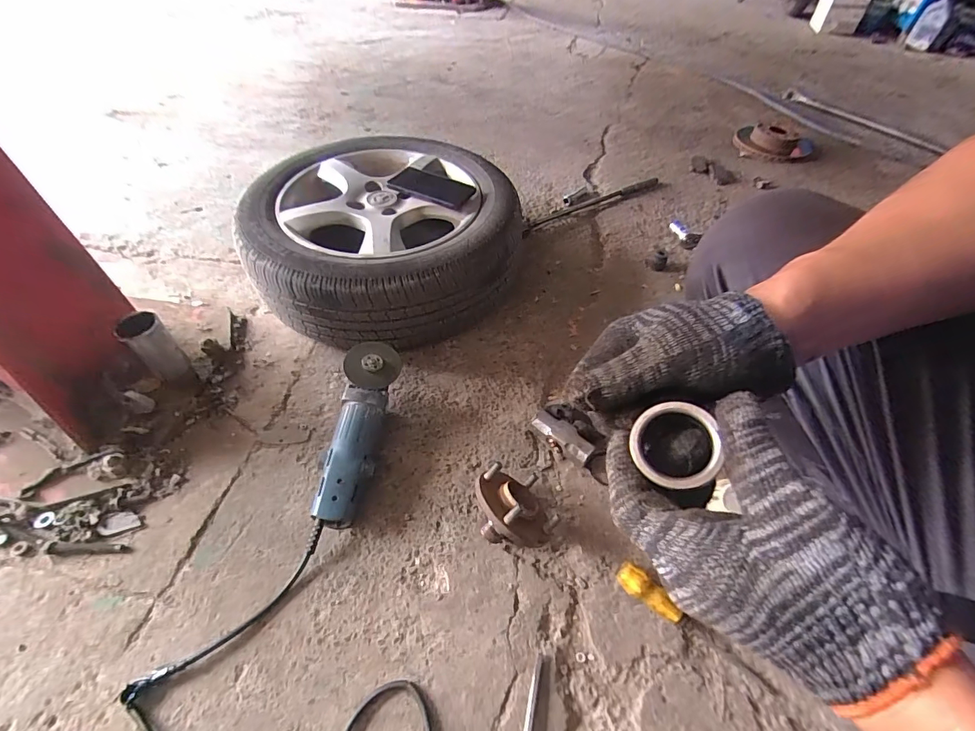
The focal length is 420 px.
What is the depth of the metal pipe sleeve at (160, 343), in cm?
65.9
